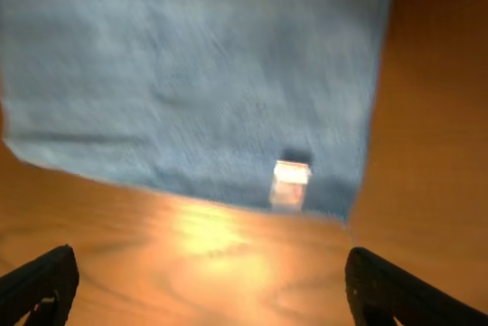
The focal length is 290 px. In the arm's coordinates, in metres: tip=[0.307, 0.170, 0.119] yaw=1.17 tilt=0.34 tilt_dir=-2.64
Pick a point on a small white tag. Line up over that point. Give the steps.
Small white tag: pixel (293, 173)
Where the gripper would land: (254, 172)
Gap right in the image ≈ 0.028 m
Gap up in the image ≈ 0.001 m
Image right, in the arm's axes = (cos(yaw), sin(yaw)) = (cos(1.17), sin(1.17)) = (0.390, 0.921)
Image up, in the arm's axes = (-sin(yaw), cos(yaw)) = (-0.921, 0.390)
Move = gap right × image right + gap up × image up = 0.028 × (0.390, 0.921) + 0.001 × (-0.921, 0.390) = (0.010, 0.026) m
Target = tip + move = (0.307, 0.170) + (0.010, 0.026) = (0.317, 0.196) m
Distance to move = √(0.010² + 0.026²) = 0.028 m
Lined up before the move (within 0.02 m)? 0.028 ≥ 0.02, so no
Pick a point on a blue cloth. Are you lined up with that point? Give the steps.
Blue cloth: pixel (166, 91)
Where the gripper would land: (254, 172)
Gap right in the image ≈ -0.067 m
Gap up in the image ≈ 0.058 m
Image right, in the arm's axes = (cos(yaw), sin(yaw)) = (cos(1.17), sin(1.17)) = (0.390, 0.921)
Image up, in the arm's axes = (-sin(yaw), cos(yaw)) = (-0.921, 0.390)
Move = gap right × image right + gap up × image up = -0.067 × (0.390, 0.921) + 0.058 × (-0.921, 0.390) = (-0.080, -0.039) m
Target = tip + move = (0.307, 0.170) + (-0.080, -0.039) = (0.227, 0.131) m
Distance to move = √((-0.080)² + (-0.039)²) = 0.089 m
Lined up (within 0.02 m)? 0.089 ≥ 0.02, so no
